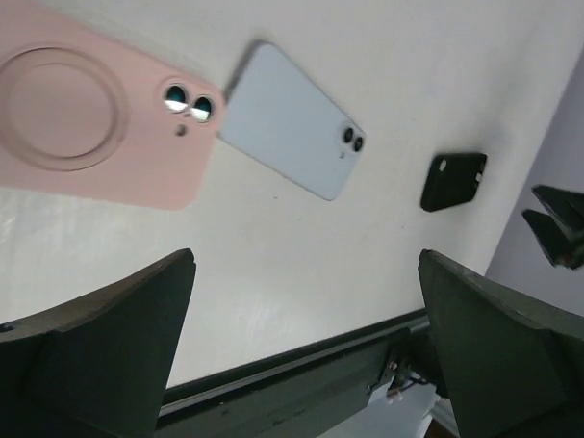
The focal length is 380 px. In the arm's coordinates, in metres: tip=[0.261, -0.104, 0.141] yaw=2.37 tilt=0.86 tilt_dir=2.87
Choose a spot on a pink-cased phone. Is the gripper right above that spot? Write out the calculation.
Pink-cased phone: pixel (103, 122)
Going straight down, the gripper lands at: (159, 169)
Gap right in the picture ≈ -0.024 m
Gap up in the picture ≈ 0.034 m
Picture right, in the arm's axes = (cos(yaw), sin(yaw)) = (cos(2.37), sin(2.37)) = (-0.717, 0.697)
Picture up, in the arm's axes = (-sin(yaw), cos(yaw)) = (-0.697, -0.717)
Move = gap right · picture right + gap up · picture up = -0.024 · (-0.717, 0.697) + 0.034 · (-0.697, -0.717) = (-0.006, -0.041) m
Target = tip + move = (0.261, -0.104) + (-0.006, -0.041) = (0.255, -0.145) m
Distance to move = √((-0.006)² + (-0.041)²) = 0.041 m
Lined up (within 0.02 m)? 0.041 ≥ 0.02, so no
